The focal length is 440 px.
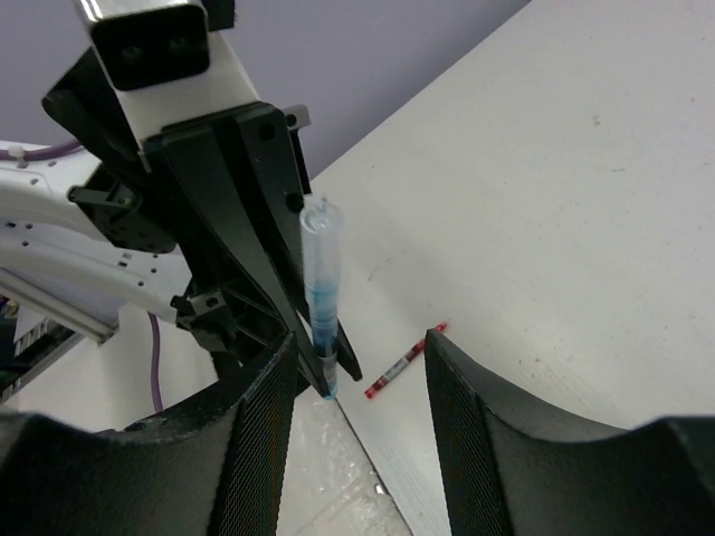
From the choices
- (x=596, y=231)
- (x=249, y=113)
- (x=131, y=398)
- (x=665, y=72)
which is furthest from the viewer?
(x=131, y=398)

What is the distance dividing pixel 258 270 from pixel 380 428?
31.4 cm

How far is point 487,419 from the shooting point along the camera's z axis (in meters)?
0.077

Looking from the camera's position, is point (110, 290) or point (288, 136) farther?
point (110, 290)

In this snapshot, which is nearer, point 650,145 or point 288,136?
point 288,136

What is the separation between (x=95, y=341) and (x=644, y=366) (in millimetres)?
793

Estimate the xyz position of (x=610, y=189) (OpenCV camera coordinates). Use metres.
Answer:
(0.270, -0.095, 0.482)

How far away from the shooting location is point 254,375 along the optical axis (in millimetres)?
100

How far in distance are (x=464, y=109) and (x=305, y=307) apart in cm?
57.4

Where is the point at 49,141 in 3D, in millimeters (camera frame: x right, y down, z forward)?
(-415, -175, 569)

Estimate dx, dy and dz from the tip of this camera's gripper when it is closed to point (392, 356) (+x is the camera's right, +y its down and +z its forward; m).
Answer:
(0.030, 0.073, 0.339)

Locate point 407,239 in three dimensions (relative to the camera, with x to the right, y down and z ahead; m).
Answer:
(0.053, -0.046, 0.576)

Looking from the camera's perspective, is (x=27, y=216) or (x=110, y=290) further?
(x=110, y=290)

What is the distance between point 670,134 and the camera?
486 mm

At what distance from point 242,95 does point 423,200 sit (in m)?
0.427

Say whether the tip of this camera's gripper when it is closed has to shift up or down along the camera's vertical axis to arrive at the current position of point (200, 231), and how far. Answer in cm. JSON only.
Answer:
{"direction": "up", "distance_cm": 3.7}

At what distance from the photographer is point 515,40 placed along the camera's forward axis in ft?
2.333

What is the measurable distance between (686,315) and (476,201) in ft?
0.857

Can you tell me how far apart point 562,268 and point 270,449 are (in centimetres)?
42.1

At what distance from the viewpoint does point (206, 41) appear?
17.6 centimetres

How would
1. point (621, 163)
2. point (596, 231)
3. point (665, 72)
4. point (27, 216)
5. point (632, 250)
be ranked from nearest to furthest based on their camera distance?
point (27, 216) < point (632, 250) < point (596, 231) < point (621, 163) < point (665, 72)

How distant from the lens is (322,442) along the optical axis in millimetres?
462

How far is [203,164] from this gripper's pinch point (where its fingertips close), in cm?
9.6

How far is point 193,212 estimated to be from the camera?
7.28 inches

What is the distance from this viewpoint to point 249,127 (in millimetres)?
186

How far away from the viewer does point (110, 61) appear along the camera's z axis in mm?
162

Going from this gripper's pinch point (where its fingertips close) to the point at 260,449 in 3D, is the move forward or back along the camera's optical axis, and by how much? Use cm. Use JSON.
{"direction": "back", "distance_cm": 5.6}
